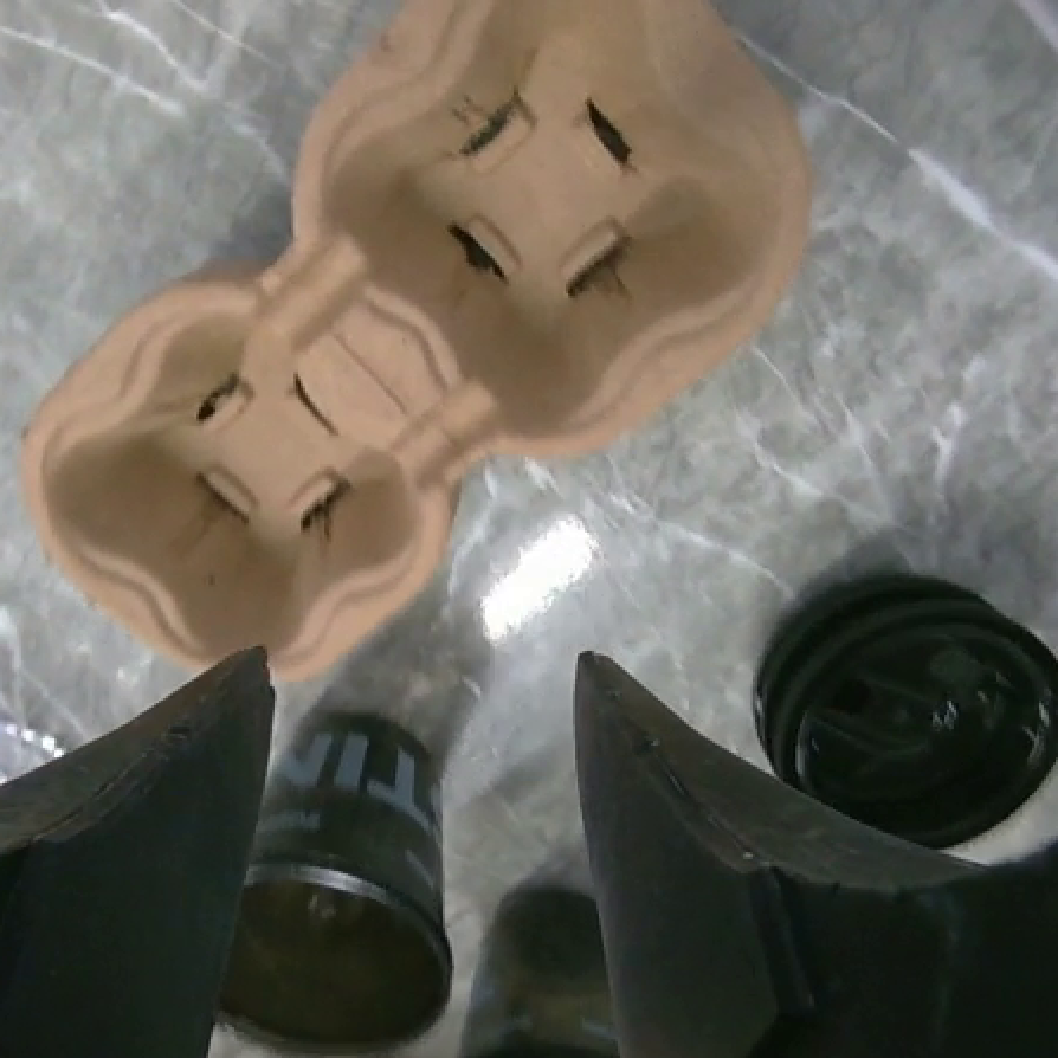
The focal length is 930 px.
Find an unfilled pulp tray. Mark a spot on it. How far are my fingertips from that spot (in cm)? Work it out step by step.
Where the fingertips would meet: at (418, 678), depth: about 14.9 cm
Unfilled pulp tray: at (410, 403), depth: about 23.3 cm
Forward = object depth - fingertip depth = 23.3 - 14.9 = 8.4 cm
Right of the fingertips: about -0.5 cm
Down from the fingertips: about -5.8 cm
Total distance = sqrt(forward^2 + right^2 + down^2) = sqrt(8.4^2 + (-0.5)^2 + (-5.8)^2) = 10.2 cm
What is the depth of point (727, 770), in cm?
9.5
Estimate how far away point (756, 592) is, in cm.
32.4
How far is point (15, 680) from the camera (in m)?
0.370
